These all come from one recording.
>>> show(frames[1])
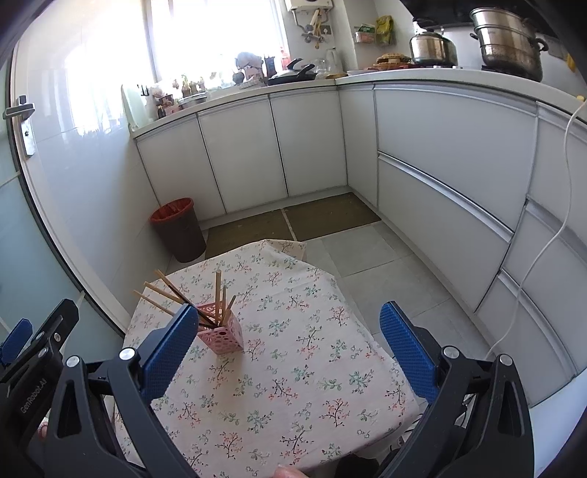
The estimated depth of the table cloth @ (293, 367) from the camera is 40.1 centimeters.
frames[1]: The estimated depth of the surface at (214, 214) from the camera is 137.4 centimeters.
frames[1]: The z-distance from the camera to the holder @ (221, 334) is 40.5 centimeters.
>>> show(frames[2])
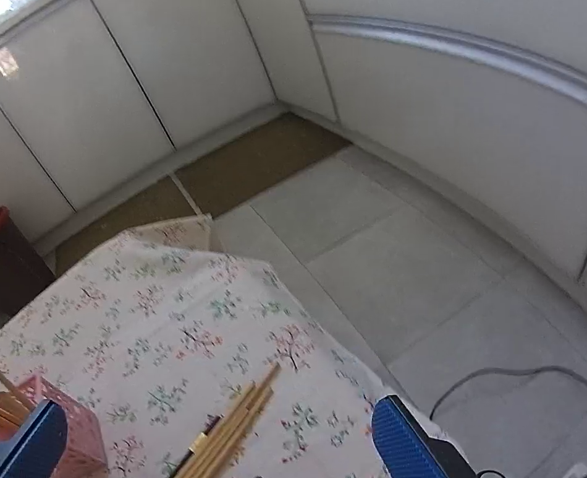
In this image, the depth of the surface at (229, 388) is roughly 34.4 centimeters.
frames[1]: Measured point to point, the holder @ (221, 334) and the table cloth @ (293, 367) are 15.7 centimeters apart.
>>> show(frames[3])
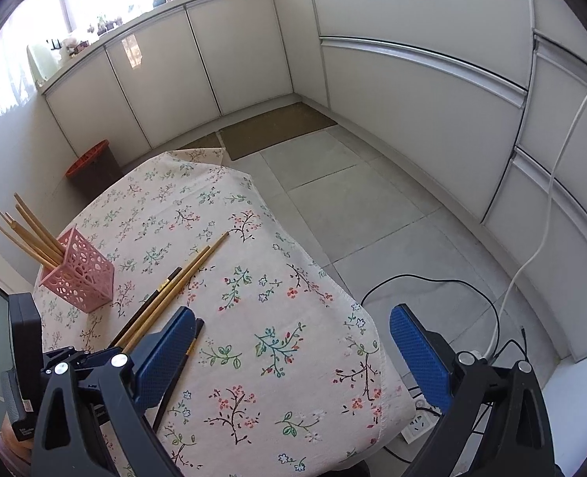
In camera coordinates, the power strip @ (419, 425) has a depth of 27.6 centimeters.
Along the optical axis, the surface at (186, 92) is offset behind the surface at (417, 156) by 36.2 centimeters.
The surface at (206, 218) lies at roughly 32.9 centimeters from the camera.
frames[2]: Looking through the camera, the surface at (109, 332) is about 44.1 centimeters away.
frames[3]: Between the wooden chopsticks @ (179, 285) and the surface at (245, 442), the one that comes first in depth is the surface at (245, 442).
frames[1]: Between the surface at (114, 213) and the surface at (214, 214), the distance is 68.2 centimeters.
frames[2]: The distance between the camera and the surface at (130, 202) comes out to 122.7 centimeters.
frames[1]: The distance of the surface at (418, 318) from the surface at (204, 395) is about 71.7 centimeters.
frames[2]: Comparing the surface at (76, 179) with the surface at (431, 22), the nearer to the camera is the surface at (431, 22).
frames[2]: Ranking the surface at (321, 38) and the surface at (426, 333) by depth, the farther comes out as the surface at (321, 38).
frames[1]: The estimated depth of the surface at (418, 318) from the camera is 68.7 centimeters.
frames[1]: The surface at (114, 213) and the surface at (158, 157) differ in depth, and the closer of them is the surface at (114, 213).
